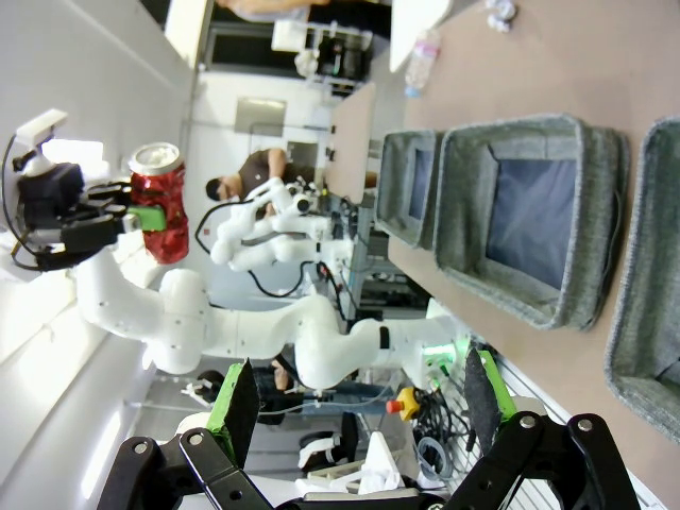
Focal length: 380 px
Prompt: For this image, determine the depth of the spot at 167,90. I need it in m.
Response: Approx. 4.33 metres

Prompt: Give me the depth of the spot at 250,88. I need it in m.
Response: Approx. 5.60 metres

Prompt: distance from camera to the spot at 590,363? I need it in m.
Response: Approx. 0.36 metres

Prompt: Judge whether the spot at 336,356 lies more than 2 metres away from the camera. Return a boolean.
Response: False

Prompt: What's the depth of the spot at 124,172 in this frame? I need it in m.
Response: Approx. 3.34 metres

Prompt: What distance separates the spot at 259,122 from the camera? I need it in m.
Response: Approx. 5.83 metres

